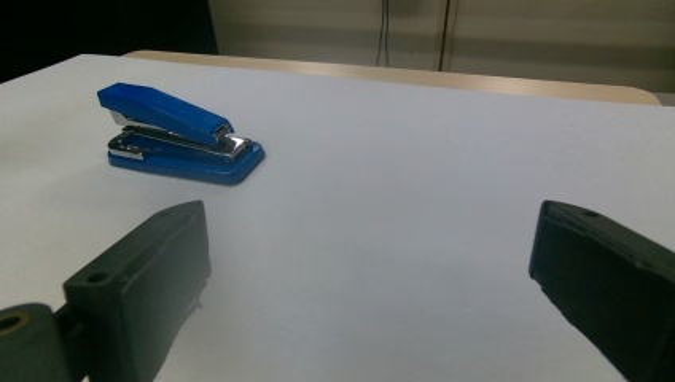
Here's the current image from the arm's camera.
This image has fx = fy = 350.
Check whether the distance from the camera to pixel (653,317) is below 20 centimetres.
yes
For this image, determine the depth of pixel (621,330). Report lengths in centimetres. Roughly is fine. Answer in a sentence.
Pixel (621,330) sits 7 centimetres from the camera.
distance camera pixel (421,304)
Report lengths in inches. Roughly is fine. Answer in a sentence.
The range from the camera to pixel (421,304) is 7 inches.
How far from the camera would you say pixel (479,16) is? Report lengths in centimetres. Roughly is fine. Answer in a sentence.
The camera sees pixel (479,16) at a depth of 127 centimetres.
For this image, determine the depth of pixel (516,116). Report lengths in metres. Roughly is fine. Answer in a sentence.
From the viewpoint of this photo, pixel (516,116) is 0.31 metres away.
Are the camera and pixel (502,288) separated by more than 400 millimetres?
no
